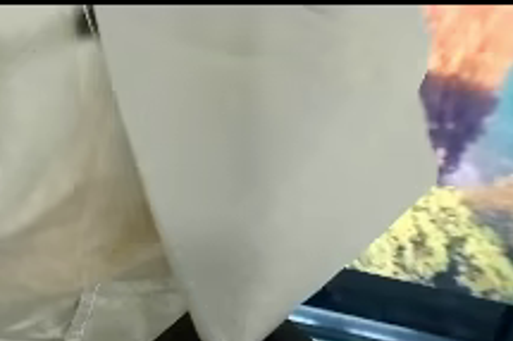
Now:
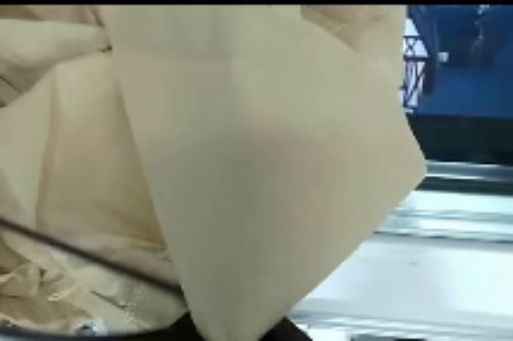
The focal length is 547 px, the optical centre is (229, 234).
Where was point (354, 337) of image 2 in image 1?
out of view
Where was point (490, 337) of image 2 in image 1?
out of view
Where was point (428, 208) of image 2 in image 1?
out of view
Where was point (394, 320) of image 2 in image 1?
out of view
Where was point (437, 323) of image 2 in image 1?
out of view
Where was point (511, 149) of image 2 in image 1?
[508, 330]
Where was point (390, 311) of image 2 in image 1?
out of view
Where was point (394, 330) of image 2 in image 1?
out of view
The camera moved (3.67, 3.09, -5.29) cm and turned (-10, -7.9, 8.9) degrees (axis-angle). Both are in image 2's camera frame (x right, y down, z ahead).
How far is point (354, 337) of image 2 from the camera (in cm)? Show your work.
Match in image 1: out of view, so can't triangulate
Depth ≈ 47.9 cm
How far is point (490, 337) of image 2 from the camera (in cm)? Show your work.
Match in image 1: out of view, so can't triangulate
Depth ≈ 46.4 cm
